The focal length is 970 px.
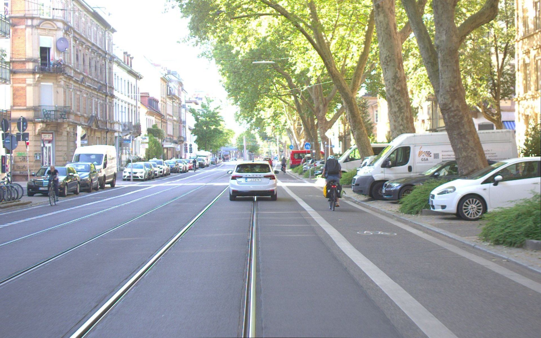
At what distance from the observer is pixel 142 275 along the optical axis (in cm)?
1263

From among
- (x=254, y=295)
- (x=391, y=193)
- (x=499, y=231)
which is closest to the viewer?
(x=254, y=295)

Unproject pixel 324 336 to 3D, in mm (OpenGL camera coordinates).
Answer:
(479, -1461, -8302)

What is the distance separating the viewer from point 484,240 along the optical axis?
18.3 meters

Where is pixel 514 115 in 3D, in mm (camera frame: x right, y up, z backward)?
(18796, 3809, -73994)

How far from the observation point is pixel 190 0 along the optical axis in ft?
149

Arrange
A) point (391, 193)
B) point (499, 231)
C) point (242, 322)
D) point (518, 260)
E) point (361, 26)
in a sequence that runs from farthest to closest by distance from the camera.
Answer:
point (361, 26)
point (391, 193)
point (499, 231)
point (518, 260)
point (242, 322)

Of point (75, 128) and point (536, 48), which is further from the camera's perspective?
point (75, 128)

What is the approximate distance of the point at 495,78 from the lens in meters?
68.1

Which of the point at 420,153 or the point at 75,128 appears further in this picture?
the point at 75,128

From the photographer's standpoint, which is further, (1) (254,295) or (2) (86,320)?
(1) (254,295)

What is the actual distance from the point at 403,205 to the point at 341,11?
100ft

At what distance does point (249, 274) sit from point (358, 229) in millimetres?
8560

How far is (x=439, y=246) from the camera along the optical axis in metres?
17.3

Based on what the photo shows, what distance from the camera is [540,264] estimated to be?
46.2 feet

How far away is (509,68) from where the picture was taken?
6503 cm

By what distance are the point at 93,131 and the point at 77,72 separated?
5249 millimetres

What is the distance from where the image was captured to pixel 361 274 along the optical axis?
12820 millimetres

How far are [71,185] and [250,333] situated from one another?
3728 cm

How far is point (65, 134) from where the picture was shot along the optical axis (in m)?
75.0

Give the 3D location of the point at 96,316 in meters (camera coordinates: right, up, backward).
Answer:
(-1.66, -1.45, -9.32)

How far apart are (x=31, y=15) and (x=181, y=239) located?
5900cm

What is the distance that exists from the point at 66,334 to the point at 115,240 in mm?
9844
